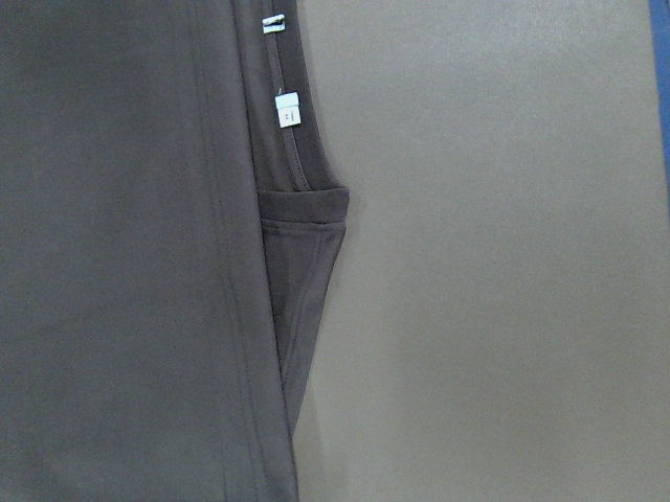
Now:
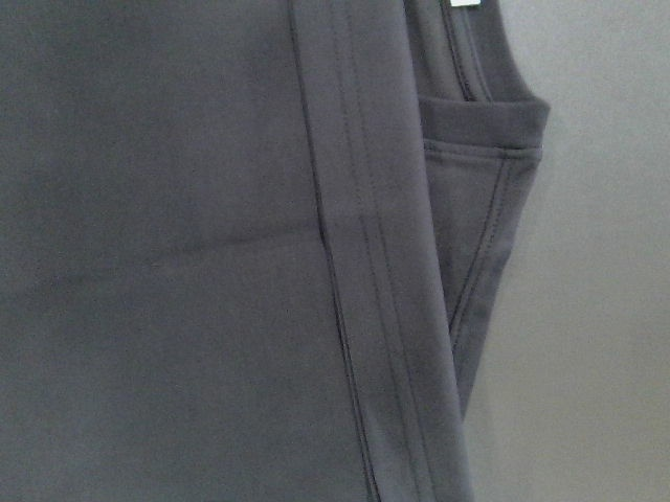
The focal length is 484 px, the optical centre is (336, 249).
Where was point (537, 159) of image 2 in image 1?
[337, 230]
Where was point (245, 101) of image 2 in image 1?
[158, 204]
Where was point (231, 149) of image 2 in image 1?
[150, 235]
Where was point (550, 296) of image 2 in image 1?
[356, 330]
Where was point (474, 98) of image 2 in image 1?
[299, 189]
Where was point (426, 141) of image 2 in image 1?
[269, 222]
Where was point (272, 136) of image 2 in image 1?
[173, 225]
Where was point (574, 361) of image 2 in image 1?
[375, 379]
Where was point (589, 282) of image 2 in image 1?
[386, 319]
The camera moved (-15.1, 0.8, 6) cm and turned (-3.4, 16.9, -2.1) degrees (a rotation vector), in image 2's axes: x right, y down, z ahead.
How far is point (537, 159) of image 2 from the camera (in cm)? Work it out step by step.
Match in image 1: (337, 230)
Lens distortion: small
Without the rotation = (337, 230) rotated by (3.4, -16.9, 2.1) degrees = (191, 197)
Disparity in x = 191 - 537 = -346 px
Pixels from centre = 191 - 336 = -145 px
Depth = (focal length · move right - pixels from centre · move ahead) / disparity = (484 · (-15.1) - (-145) · 6) / (-346) = (-7308.4 - (-870)) / (-346) = -6438.4 / (-346) = 18.6 cm
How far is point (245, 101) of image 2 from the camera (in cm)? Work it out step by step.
Match in image 1: (158, 204)
Lens distortion: small
Without the rotation = (158, 204) rotated by (3.4, -16.9, 2.1) degrees = (-30, 153)
Disparity in x = -30 - 245 = -275 px
Pixels from centre = -30 - 336 = -366 px
Depth = (focal length · move right - pixels from centre · move ahead) / disparity = (484 · (-15.1) - (-366) · 6) / (-275) = (-7308.4 - (-2196)) / (-275) = -5112.4 / (-275) = 18.6 cm
